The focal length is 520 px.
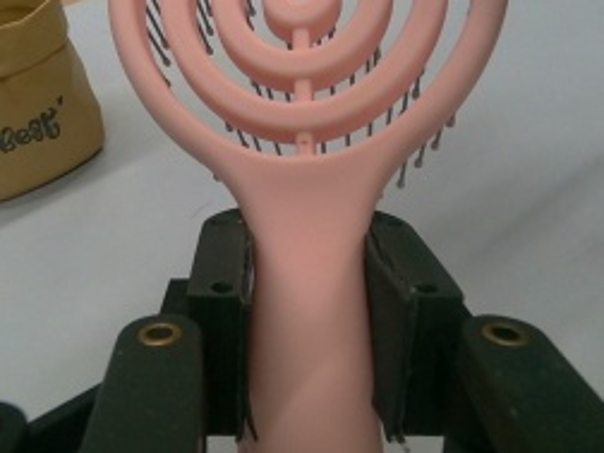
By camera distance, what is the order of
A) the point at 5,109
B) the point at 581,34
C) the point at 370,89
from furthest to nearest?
the point at 581,34 → the point at 5,109 → the point at 370,89

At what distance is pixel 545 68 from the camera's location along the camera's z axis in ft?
0.96

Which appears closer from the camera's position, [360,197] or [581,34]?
[360,197]

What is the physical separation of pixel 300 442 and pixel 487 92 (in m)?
0.25

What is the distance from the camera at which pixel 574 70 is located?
292 millimetres

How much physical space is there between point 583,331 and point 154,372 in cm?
17.0

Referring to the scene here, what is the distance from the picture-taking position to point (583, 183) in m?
0.23

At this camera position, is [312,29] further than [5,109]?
No

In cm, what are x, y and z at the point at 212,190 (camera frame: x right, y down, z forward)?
(-4.1, -1.6, 23.5)

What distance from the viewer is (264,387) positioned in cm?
7.8

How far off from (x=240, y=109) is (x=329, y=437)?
5.2 cm

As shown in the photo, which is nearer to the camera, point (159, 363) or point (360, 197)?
point (159, 363)

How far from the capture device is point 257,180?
8.2 cm

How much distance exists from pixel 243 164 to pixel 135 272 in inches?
5.44

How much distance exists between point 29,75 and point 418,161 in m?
0.17

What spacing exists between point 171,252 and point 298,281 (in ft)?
0.46

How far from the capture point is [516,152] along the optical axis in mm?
249

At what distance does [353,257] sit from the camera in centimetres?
8.3

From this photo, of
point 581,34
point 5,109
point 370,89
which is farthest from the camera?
point 581,34

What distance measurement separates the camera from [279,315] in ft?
0.26

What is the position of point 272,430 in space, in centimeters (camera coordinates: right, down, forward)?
(-0.5, 3.0, 7.7)

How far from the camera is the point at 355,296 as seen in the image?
0.269 feet

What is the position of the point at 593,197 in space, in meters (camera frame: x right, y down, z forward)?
(0.120, -0.012, 0.228)
